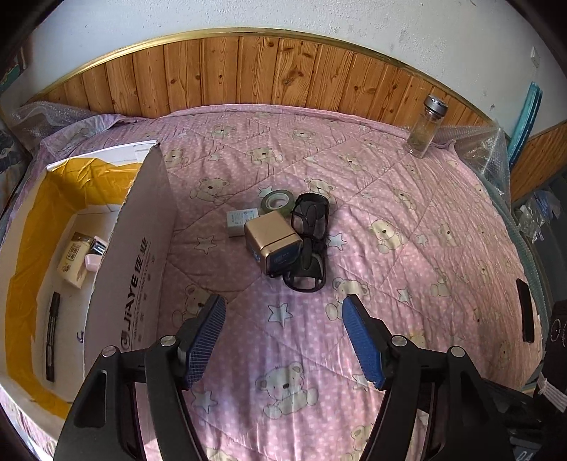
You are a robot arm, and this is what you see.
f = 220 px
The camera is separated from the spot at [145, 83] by 36.4 centimeters.
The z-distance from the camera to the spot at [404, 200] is 37.2 centimeters.
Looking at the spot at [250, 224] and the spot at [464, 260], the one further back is the spot at [464, 260].
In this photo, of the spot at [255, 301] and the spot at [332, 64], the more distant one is the spot at [332, 64].
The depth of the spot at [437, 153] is 55.9 centimeters.
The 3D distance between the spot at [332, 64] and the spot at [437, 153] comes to 45.6 centimeters.
